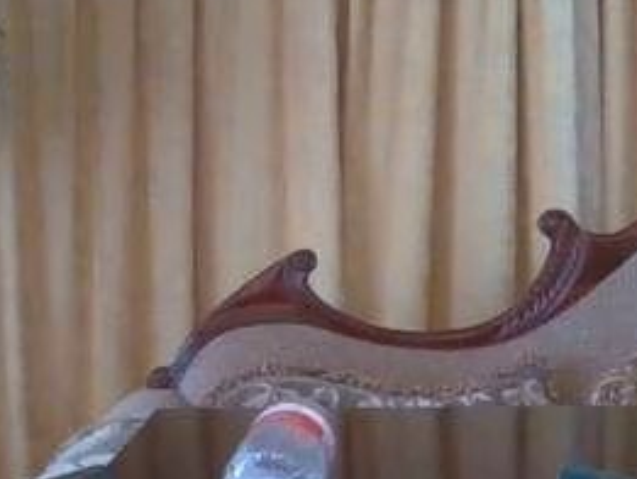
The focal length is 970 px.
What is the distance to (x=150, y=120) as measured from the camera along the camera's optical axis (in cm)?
264.0

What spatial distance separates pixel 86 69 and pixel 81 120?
0.141 m

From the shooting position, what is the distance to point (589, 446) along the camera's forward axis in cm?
79.4

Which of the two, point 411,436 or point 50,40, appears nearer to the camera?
point 411,436

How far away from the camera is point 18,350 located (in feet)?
8.576

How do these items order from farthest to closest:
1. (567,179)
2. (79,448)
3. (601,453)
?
1. (567,179)
2. (79,448)
3. (601,453)

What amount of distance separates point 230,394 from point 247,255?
0.840 meters

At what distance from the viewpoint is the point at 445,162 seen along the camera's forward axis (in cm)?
265.0

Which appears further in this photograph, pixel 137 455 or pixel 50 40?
pixel 50 40

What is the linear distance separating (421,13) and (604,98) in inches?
21.60

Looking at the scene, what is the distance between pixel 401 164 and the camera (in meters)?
2.640

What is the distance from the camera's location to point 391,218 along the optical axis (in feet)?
8.691

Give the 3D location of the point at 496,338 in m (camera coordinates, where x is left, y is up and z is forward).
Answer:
(-0.386, -0.216, 2.096)

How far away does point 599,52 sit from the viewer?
2631mm

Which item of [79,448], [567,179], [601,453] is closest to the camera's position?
[601,453]

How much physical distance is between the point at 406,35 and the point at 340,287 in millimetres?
706

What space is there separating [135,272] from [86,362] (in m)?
0.293

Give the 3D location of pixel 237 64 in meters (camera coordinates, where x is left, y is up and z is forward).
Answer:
(0.221, 0.476, 2.638)

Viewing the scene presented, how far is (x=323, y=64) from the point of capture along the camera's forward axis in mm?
2607

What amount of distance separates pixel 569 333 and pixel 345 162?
0.838m

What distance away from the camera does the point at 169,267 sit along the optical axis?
2.657 meters

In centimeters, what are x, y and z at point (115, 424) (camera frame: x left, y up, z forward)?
(37.4, -34.1, 175.8)
